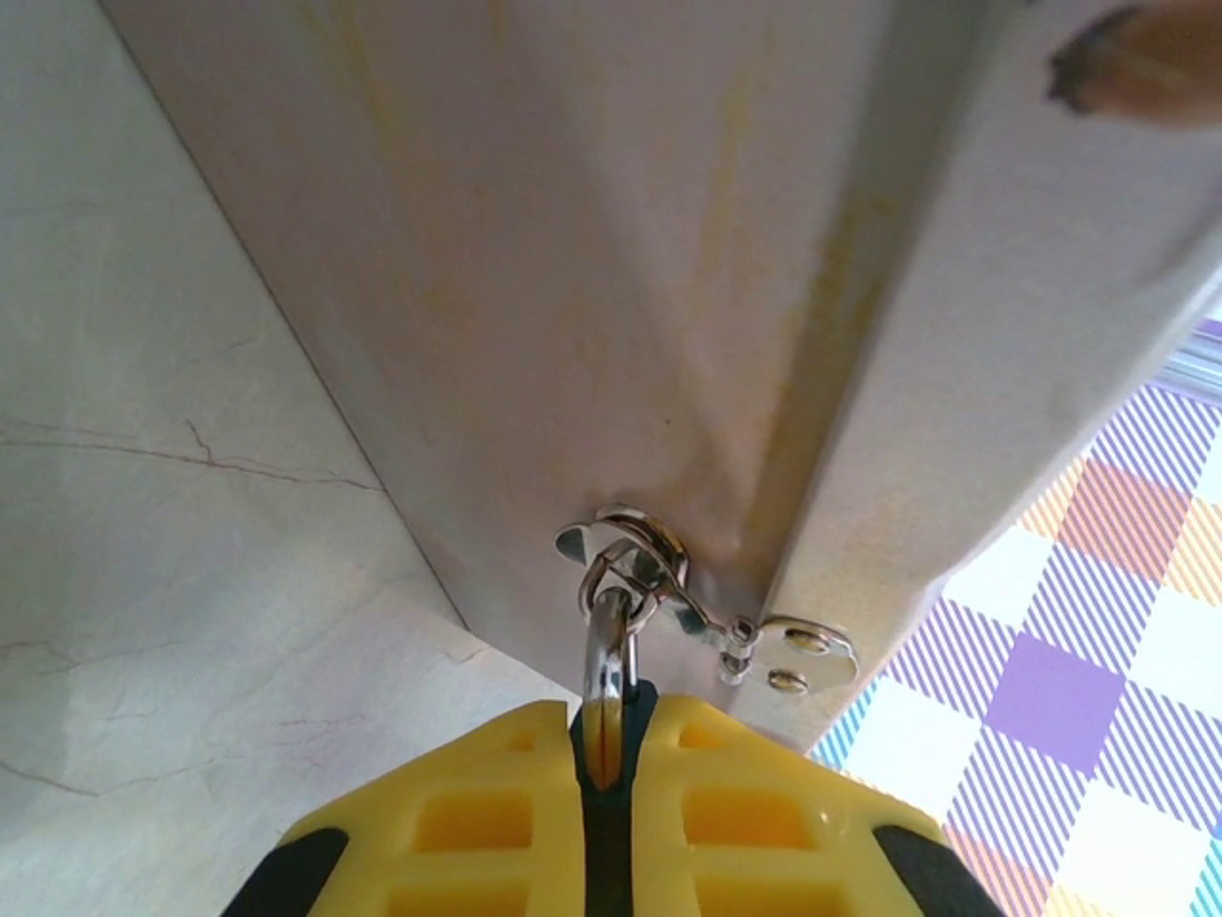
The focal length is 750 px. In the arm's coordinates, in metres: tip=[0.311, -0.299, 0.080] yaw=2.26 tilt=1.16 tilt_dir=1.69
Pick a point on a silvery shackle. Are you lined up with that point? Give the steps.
Silvery shackle: at (608, 660)
Going straight down, the gripper lands at: (238, 547)
Error right in the image ≈ 0.005 m
Error up in the image ≈ 0.013 m, ignoring height (the point only appears below the landing spot because of the viewpoint)
Image right, in the arm's axes = (cos(yaw), sin(yaw)) = (cos(2.26), sin(2.26)) = (-0.636, 0.772)
Image up, in the arm's axes = (-sin(yaw), cos(yaw)) = (-0.772, -0.636)
Move = error right * image right + error up * image up = 0.005 * (-0.636, 0.772) + 0.013 * (-0.772, -0.636) = (-0.013, -0.004) m
Target = tip + move = (0.311, -0.299) + (-0.013, -0.004) = (0.298, -0.303) m
Length of the move = sqrt((-0.013)^2 + (-0.004)^2) = 0.014 m
Lined up (within 0.02 m)? 0.014 < 0.02, so yes
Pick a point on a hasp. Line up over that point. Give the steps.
Hasp: at (646, 558)
Going straight down, the gripper lands at: (238, 547)
Error right in the image ≈ 0.018 m
Error up in the image ≈ 0.014 m
Image right, in the arm's axes = (cos(yaw), sin(yaw)) = (cos(2.26), sin(2.26)) = (-0.636, 0.772)
Image up, in the arm's axes = (-sin(yaw), cos(yaw)) = (-0.772, -0.636)
Move = error right * image right + error up * image up = 0.018 * (-0.636, 0.772) + 0.014 * (-0.772, -0.636) = (-0.022, 0.005) m
Target = tip + move = (0.311, -0.299) + (-0.022, 0.005) = (0.289, -0.294) m
Length of the move = sqrt((-0.022)^2 + 0.005^2) = 0.023 m
Lined up before the move (within 0.02 m)? 0.023 >= 0.02, so no
